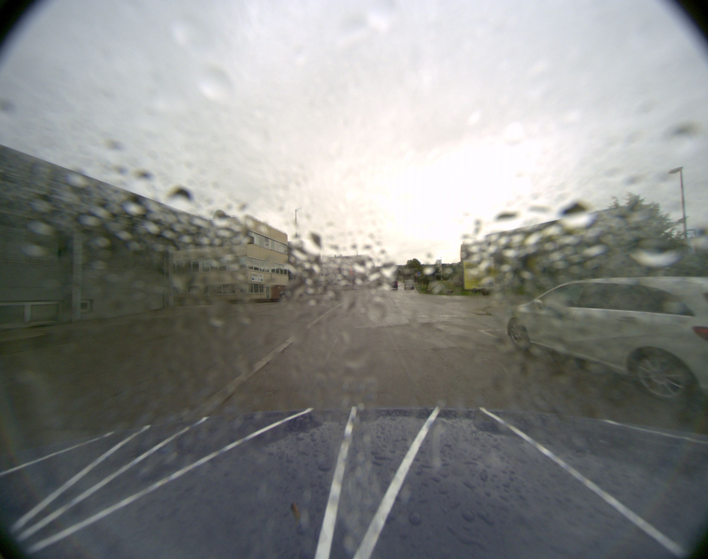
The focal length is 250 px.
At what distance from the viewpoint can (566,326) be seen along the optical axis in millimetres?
4416

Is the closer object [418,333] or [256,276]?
[418,333]

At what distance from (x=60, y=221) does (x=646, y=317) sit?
1913 cm

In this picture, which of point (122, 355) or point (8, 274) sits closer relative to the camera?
point (122, 355)

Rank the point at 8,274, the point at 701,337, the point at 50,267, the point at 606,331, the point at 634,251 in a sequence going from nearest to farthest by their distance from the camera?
the point at 701,337
the point at 606,331
the point at 8,274
the point at 50,267
the point at 634,251

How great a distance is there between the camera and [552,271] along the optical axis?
39.1 feet

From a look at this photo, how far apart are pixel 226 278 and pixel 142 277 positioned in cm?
1508

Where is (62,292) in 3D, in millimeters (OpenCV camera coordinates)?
(-13109, 450, 11147)

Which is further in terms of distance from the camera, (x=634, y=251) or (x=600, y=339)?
(x=634, y=251)

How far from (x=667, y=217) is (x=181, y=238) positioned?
86.5 ft

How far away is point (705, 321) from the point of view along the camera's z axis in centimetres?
279

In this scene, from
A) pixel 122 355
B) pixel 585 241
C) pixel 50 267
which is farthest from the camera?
pixel 585 241

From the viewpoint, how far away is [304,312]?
13.2m

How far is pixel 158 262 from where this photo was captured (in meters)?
15.6

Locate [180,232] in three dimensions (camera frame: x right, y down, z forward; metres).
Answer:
(-10.79, -3.08, 15.36)

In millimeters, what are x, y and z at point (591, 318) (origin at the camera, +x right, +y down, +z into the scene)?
(3896, 602, 4102)

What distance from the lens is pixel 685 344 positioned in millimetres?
2846

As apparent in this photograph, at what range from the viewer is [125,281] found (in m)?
13.6

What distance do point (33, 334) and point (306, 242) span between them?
37.6 m

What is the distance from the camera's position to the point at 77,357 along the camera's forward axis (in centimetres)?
588

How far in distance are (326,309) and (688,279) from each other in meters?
17.0

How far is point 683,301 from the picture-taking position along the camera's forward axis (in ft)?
10.2

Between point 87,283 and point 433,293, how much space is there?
32801mm
